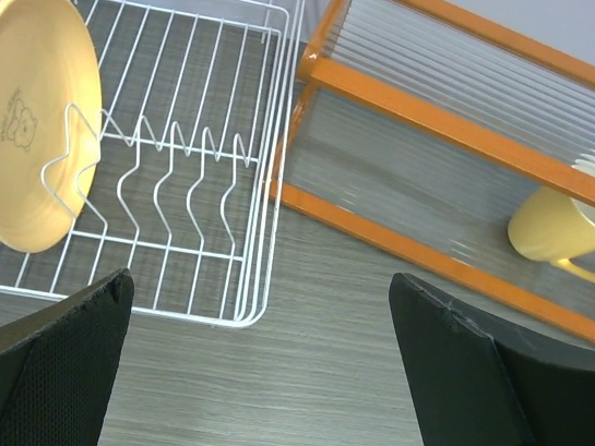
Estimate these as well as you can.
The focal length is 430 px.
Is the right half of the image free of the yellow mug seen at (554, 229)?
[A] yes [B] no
B
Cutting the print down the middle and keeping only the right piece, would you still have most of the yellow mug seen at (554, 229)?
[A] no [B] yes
B
